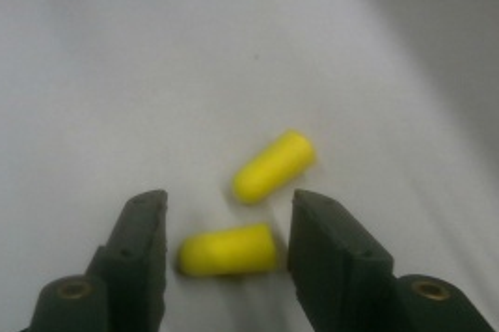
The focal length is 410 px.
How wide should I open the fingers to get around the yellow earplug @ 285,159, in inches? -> 0.4
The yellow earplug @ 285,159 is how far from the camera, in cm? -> 11.1
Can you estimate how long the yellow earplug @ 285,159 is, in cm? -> 2.5
